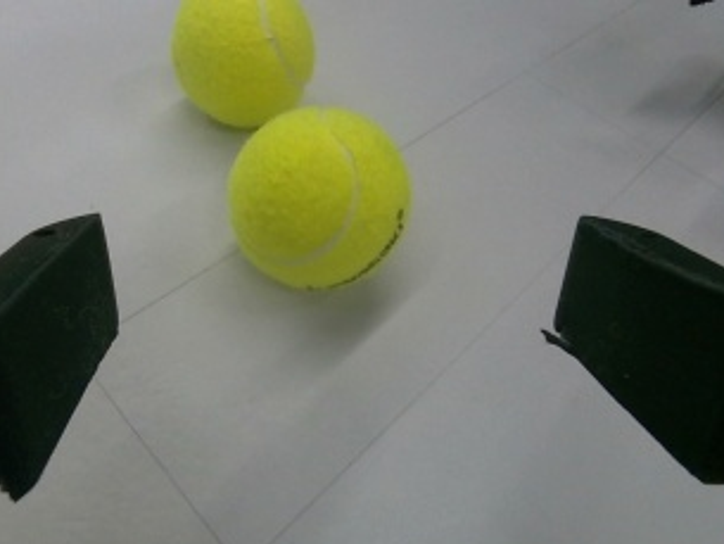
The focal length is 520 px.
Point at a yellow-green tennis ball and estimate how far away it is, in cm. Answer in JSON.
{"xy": [243, 41], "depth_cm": 21.1}
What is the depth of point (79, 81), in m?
0.262
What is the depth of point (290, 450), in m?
0.167
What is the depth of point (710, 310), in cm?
6.7
